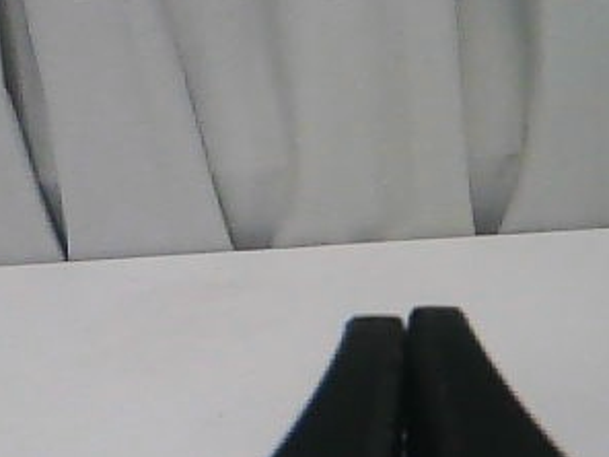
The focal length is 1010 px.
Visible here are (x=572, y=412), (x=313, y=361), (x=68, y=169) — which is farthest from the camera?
(x=68, y=169)

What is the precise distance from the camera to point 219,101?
2.163ft

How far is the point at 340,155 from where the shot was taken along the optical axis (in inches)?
26.17

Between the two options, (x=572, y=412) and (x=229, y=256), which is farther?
(x=229, y=256)

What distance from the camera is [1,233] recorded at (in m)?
0.709

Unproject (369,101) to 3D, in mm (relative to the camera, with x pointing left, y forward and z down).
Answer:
(-41, 644, -81)

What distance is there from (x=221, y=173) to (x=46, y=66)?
12.9 cm

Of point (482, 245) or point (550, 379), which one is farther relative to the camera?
point (482, 245)

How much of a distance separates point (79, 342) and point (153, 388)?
7.7 centimetres

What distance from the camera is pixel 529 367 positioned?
1.775 feet

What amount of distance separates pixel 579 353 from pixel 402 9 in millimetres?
232

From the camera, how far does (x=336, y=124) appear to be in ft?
2.145

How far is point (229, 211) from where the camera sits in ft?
2.295

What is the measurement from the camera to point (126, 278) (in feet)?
2.262

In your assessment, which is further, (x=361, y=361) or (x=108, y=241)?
(x=108, y=241)

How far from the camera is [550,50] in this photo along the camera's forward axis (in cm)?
61.1

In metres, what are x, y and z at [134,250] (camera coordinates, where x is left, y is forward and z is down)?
(0.114, 0.708, 0.014)

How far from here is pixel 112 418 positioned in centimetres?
54.6

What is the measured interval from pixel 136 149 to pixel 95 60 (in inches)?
2.51

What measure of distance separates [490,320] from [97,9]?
302 millimetres

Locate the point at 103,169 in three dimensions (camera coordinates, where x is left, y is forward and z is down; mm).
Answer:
(129, 675, -39)

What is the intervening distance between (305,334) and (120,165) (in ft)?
0.576

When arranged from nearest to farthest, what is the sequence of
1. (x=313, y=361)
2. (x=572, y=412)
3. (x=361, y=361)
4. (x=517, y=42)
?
1. (x=361, y=361)
2. (x=572, y=412)
3. (x=313, y=361)
4. (x=517, y=42)
